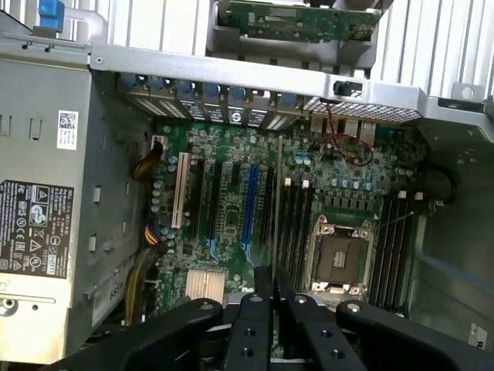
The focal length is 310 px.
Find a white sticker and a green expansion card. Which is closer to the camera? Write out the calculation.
White sticker: at (67, 117), depth ≈ 20.5 cm
Green expansion card: at (258, 19), depth ≈ 31.5 cm
Comparison: 20.5 < 31.5
Closer to the camera: white sticker
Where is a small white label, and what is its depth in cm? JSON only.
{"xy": [109, 294], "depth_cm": 28.7}
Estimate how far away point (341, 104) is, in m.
0.236
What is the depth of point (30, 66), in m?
0.201
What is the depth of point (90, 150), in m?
0.215
